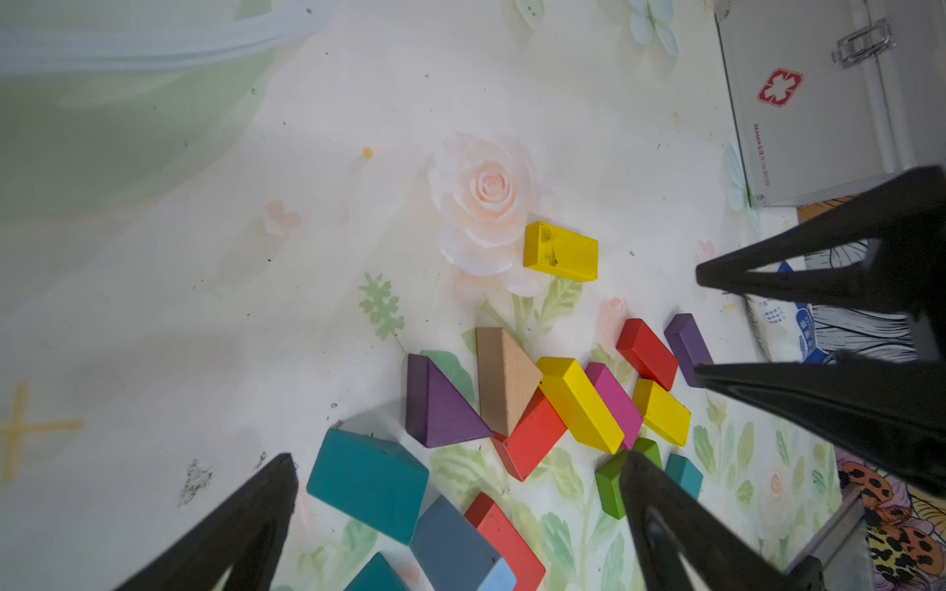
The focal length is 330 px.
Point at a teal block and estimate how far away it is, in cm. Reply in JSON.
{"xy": [369, 478], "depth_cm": 15.4}
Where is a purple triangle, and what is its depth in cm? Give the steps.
Position in the image: (445, 421)
Opposite edges: (407, 431), (457, 389)
Size in the image = √((457 - 407)² + (431 - 389)²) = 65 px
Physical size ≈ 3.6 cm
Distance from the camera = focal length × physical size / size in the image = 330 × 3.6 / 65 = 18.3 cm
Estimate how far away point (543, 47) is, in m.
0.28
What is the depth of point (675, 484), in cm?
7.8
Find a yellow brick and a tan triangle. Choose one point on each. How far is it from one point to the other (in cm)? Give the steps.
Yellow brick: at (559, 251), depth ≈ 23.9 cm
Tan triangle: at (510, 376), depth ≈ 19.1 cm
Offset across the image ≈ 8.4 cm
Depth offset = 23.9 - 19.1 = 4.8 cm
Total distance = √(offset across the image² + depth offset²) = √(8.4² + 4.8²) = 9.7 cm
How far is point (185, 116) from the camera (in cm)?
15.4
